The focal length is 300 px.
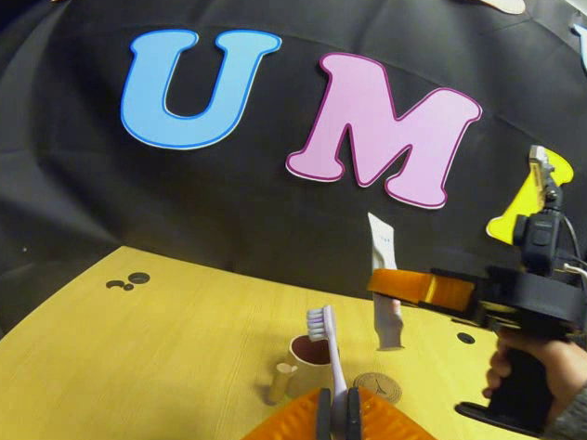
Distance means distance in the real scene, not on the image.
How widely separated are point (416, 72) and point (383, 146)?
19.7cm

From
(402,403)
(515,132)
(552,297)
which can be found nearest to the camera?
(552,297)

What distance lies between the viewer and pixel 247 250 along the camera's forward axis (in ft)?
2.30

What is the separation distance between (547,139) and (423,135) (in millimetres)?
345

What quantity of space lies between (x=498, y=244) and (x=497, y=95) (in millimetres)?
433

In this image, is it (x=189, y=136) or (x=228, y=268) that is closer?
(x=189, y=136)

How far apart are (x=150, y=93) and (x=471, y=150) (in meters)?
0.70

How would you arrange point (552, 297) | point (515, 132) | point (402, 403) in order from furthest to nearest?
point (515, 132) > point (402, 403) > point (552, 297)

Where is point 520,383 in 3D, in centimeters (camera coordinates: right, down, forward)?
(15.1, 12.3, 12.8)

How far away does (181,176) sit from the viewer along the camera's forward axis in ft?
2.05

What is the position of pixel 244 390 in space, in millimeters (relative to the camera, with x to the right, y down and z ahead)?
(-85, 283, 375)

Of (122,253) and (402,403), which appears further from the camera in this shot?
(122,253)

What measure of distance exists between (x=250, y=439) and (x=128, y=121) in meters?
0.68

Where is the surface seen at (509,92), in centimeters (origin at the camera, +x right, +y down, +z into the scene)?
(45.8, -35.9, 48.6)

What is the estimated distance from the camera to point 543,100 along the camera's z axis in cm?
47.4

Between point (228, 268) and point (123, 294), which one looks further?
point (228, 268)

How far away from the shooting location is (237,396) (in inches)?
14.12

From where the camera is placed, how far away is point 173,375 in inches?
14.63

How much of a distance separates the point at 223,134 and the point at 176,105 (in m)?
0.13

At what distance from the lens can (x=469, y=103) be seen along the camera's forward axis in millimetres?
512

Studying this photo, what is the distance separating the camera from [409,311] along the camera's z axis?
0.72 metres

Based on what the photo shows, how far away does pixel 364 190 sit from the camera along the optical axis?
0.61 metres

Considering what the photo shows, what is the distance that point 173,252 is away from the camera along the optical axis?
0.72 m
